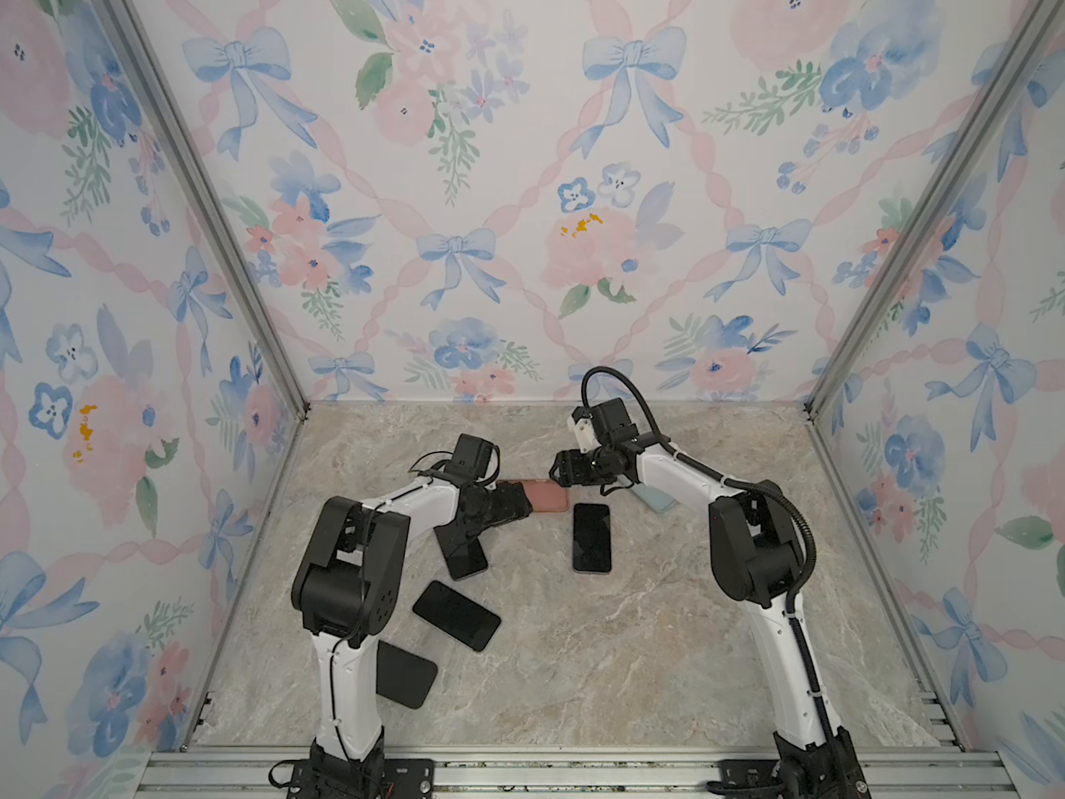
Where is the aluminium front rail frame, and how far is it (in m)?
(602, 797), 0.759 m
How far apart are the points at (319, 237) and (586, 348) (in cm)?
55.6
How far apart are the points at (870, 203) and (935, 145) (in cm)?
10.7
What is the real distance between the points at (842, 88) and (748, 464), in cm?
65.0
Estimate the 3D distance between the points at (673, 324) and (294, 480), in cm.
84.2
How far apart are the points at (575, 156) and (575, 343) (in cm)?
36.9
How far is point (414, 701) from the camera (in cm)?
83.4
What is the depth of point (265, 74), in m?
0.77
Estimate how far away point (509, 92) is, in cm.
79.9
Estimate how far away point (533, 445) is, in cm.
116.6
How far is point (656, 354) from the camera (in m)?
1.17
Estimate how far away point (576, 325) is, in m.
1.10
